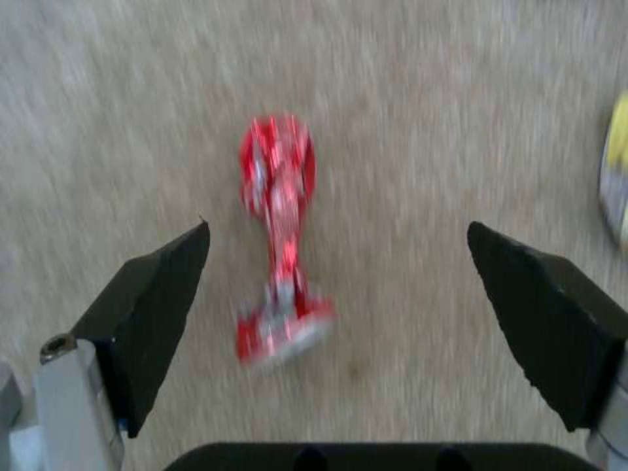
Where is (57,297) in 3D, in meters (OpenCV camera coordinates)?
(-0.186, 0.035, 0.229)

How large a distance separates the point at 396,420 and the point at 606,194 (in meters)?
0.20

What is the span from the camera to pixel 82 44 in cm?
27.7

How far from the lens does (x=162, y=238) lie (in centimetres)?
23.7

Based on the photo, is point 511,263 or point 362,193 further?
point 362,193

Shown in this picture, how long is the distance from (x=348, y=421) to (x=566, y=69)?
0.920ft

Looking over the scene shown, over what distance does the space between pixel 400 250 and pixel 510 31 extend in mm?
183

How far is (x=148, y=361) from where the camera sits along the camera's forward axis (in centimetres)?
8.2

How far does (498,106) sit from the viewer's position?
0.845 ft

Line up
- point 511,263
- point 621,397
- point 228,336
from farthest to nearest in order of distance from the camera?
1. point 228,336
2. point 511,263
3. point 621,397

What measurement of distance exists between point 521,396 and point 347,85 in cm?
21.3

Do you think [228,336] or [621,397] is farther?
[228,336]

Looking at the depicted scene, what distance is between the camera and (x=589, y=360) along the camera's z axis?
73mm

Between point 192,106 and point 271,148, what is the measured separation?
9.9cm

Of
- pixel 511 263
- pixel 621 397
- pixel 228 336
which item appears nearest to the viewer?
pixel 621 397

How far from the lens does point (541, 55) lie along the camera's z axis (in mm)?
268

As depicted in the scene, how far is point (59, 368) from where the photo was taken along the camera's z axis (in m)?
0.06

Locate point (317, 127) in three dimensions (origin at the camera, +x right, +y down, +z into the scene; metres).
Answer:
(0.003, -0.064, 0.255)

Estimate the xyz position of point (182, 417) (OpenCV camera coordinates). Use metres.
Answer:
(-0.087, 0.092, 0.210)

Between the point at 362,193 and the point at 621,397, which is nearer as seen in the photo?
the point at 621,397

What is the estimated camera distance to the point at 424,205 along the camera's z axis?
0.24 metres

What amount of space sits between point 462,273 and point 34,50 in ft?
1.26

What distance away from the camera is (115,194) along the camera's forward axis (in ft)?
0.81
